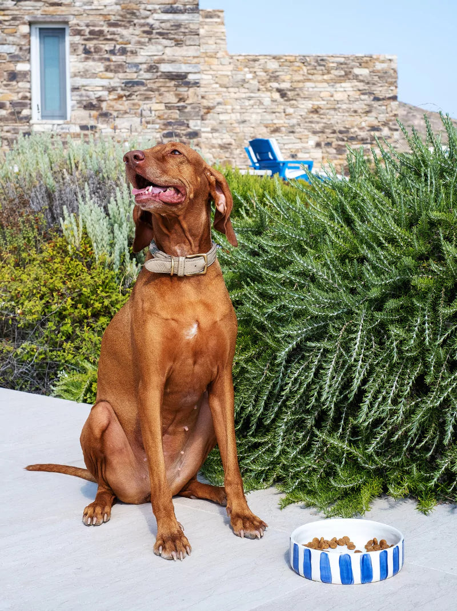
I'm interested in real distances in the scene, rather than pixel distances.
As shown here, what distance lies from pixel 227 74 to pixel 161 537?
19402 millimetres

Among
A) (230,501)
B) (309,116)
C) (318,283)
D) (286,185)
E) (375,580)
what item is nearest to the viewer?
(375,580)

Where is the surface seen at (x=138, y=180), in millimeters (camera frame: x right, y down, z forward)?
(-351, -487, 2607)

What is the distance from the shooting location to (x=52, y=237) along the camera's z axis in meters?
6.31

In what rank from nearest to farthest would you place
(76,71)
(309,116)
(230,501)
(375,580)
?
1. (375,580)
2. (230,501)
3. (76,71)
4. (309,116)

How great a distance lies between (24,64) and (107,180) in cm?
602

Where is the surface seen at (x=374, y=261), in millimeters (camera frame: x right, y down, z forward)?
(665, -199, 3043)

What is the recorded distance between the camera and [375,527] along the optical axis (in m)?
2.39

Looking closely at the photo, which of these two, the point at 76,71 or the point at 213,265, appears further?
the point at 76,71

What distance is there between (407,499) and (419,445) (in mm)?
283

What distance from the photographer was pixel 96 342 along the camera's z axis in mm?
5559

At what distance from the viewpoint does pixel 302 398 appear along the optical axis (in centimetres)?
314

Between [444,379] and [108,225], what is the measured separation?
4.35 m

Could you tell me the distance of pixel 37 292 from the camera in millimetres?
5742

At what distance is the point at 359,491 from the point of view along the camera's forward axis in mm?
2910

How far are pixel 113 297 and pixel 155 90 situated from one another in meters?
7.23

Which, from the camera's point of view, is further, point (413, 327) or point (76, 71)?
point (76, 71)

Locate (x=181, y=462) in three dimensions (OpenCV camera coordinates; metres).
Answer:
(-0.21, 0.69, 2.96)

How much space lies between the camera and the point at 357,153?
3.84 metres

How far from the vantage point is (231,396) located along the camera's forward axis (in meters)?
2.78

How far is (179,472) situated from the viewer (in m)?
2.97

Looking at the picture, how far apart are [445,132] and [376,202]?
840mm

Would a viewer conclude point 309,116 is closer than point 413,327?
No
